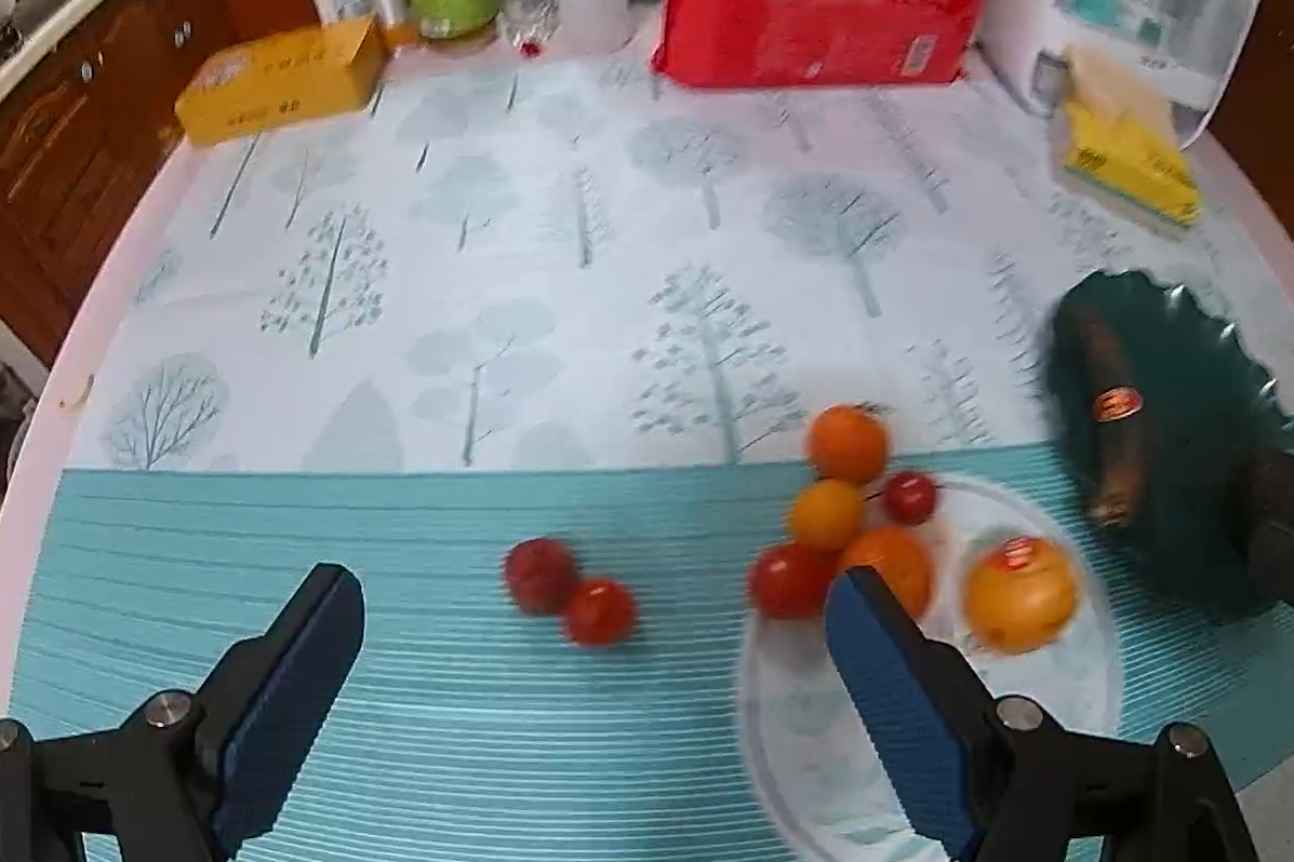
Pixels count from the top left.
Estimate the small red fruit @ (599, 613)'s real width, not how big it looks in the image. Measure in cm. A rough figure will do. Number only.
3
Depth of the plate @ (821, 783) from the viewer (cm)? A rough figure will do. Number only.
22
